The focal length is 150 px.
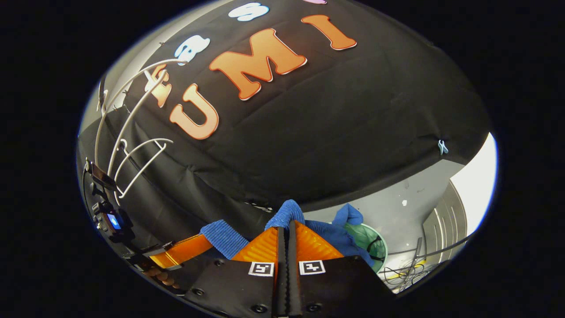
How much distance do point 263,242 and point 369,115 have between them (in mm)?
767

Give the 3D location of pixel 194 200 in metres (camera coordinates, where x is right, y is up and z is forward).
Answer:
(-0.642, -0.309, 0.840)

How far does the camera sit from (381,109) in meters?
0.57

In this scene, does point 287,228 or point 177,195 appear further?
point 177,195

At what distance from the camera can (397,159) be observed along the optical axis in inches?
29.08

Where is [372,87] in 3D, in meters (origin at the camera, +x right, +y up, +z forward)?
(0.443, 0.424, 0.506)

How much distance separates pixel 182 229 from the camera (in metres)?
0.72

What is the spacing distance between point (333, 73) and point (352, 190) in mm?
905

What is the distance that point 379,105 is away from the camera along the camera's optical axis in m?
0.56

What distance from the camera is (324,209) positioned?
1.19m

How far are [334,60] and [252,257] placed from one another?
0.76 metres

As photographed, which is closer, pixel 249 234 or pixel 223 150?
pixel 223 150

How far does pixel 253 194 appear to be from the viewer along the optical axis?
1044mm

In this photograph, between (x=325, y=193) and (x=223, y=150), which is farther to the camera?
(x=325, y=193)

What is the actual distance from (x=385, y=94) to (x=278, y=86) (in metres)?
0.55

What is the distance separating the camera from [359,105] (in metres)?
0.58

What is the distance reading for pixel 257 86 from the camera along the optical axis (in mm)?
544
